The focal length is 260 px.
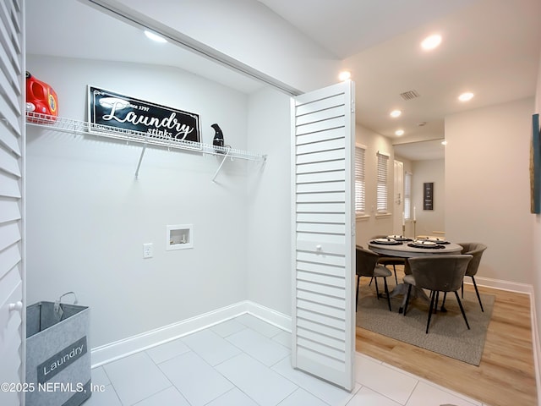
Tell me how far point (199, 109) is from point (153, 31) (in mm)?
1467

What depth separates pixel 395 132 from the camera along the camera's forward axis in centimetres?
536

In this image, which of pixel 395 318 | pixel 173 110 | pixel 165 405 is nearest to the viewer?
pixel 165 405

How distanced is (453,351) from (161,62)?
11.7ft

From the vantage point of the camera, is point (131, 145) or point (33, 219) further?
point (131, 145)

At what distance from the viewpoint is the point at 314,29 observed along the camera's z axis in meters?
1.83

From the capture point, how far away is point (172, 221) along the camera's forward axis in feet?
8.00

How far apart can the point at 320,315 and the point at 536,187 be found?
6.86 feet

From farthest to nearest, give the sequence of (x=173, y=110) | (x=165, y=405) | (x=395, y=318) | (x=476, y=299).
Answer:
(x=476, y=299) → (x=395, y=318) → (x=173, y=110) → (x=165, y=405)

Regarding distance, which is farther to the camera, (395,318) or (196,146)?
(395,318)

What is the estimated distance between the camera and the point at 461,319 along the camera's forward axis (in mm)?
2887

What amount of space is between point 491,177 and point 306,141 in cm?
371

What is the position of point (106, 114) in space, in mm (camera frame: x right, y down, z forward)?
(-1267, -684, 2025)

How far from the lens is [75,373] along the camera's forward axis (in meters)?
1.59

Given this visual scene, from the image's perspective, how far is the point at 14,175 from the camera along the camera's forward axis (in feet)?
2.85

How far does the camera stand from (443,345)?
2.35m

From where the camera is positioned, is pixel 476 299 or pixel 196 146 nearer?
pixel 196 146

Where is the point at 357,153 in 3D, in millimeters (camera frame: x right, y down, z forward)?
(1588, -906, 4793)

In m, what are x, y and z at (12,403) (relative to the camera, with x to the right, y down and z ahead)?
(-0.80, 0.62, 0.81)

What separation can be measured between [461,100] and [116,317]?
4.84 metres

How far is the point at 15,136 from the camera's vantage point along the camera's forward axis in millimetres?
875

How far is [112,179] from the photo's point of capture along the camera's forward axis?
2.09 meters

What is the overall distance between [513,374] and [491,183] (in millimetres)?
2978
